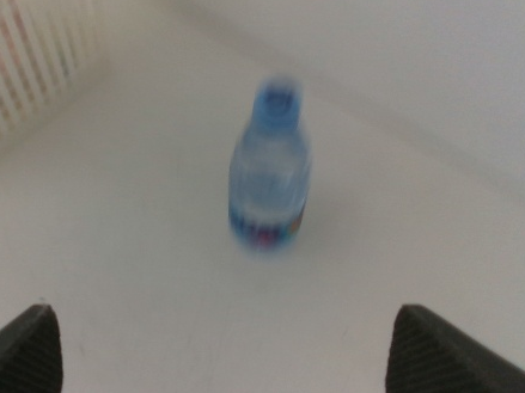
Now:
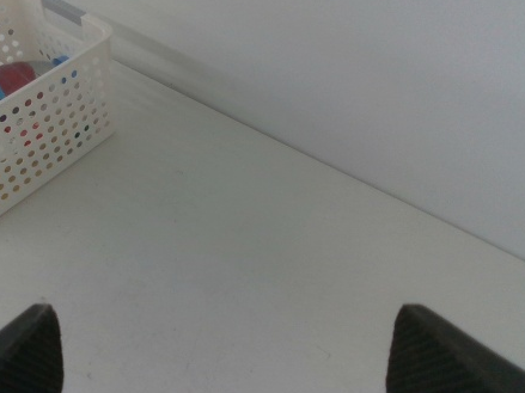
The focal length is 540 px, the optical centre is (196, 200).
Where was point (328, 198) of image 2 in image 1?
[350, 153]
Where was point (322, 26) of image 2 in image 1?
out of view
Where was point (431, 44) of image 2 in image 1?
out of view
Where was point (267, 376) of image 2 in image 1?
[277, 351]
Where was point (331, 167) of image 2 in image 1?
[354, 118]
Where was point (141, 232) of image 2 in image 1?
[141, 188]
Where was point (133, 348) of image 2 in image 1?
[130, 317]
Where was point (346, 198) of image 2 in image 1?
[370, 153]
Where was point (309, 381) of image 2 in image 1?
[323, 358]
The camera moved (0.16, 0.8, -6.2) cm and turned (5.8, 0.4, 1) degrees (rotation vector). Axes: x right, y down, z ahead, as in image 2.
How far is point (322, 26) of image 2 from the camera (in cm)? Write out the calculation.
Same point in image 1: out of view, so can't triangulate
Estimated depth ≈ 54.5 cm
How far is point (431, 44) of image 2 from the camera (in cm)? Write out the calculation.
Same point in image 1: out of view, so can't triangulate
Estimated depth ≈ 48.4 cm
